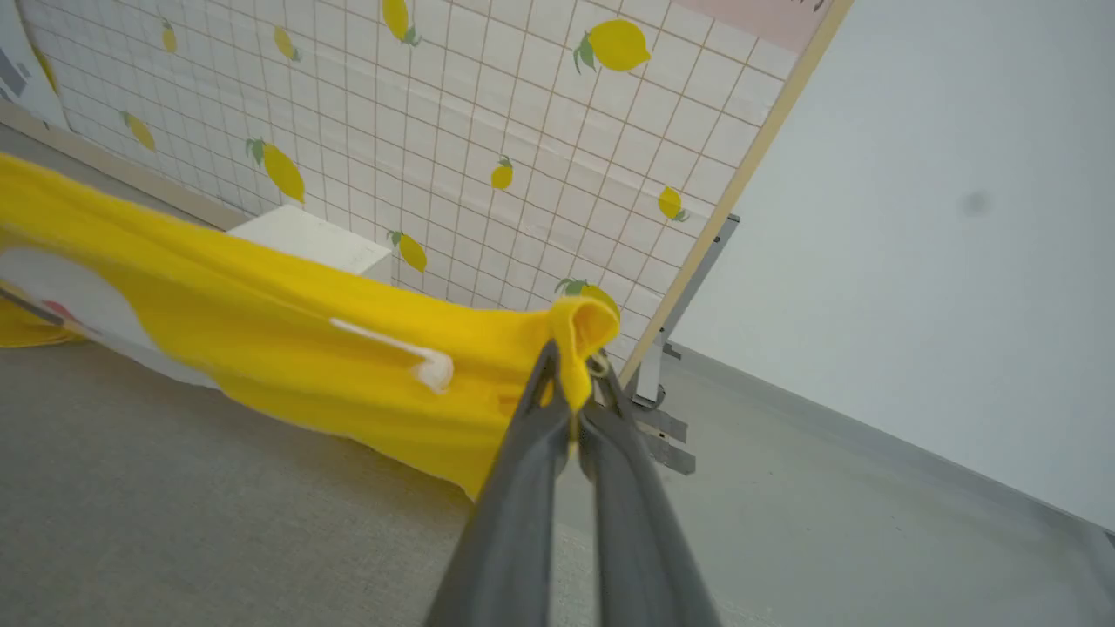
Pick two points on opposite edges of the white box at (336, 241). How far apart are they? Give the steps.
True size ≈ 22.7 cm
Edges: (256, 217), (387, 257)
Size in the image = √((387 - 256)² + (257 - 217)²) = 137 px
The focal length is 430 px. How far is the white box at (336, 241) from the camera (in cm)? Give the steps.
Depth = focal length × true size / size in the image = 430 × 22.7 / 137 = 71.2 cm
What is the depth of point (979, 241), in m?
0.628
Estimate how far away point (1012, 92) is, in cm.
51.9
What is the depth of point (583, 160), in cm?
55.8
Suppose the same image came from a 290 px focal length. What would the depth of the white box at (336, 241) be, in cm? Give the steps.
Depth = focal length × true size / size in the image = 290 × 22.7 / 137 = 48.1 cm
